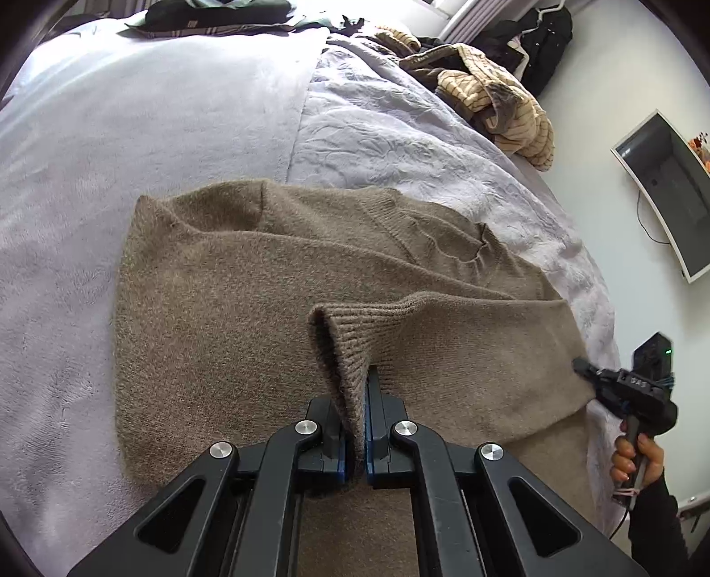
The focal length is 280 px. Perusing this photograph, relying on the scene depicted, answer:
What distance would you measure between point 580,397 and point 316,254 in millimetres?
330

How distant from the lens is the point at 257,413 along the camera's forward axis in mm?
109

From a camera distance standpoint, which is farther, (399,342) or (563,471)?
(563,471)

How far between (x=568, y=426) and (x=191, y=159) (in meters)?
0.443

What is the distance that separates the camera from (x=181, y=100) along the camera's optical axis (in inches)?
7.06

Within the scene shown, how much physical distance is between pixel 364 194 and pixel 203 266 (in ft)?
0.446

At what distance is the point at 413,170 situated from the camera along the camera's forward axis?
0.271 m

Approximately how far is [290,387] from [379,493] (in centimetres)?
7.4

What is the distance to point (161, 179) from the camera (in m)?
0.148

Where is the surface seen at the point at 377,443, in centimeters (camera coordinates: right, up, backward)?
(0.6, -4.4, -7.0)

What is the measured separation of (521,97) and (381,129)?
1.315 ft

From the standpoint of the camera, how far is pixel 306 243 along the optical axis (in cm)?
16.3

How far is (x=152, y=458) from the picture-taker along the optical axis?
0.234ft

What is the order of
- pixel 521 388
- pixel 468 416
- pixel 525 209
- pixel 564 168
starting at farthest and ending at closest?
pixel 564 168
pixel 525 209
pixel 521 388
pixel 468 416

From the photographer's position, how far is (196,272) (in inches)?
5.17

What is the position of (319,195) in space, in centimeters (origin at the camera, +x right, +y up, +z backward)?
(-2.6, 6.9, -19.5)

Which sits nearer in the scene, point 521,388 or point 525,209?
point 521,388

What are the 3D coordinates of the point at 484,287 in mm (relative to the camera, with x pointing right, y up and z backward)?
(124, 2, -243)

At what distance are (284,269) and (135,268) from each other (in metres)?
0.084

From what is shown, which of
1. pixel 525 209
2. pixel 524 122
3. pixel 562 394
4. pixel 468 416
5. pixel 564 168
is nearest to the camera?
pixel 468 416

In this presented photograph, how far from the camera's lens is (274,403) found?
4.52 inches

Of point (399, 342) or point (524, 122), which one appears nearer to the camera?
point (399, 342)

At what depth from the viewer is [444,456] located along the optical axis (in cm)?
6.0
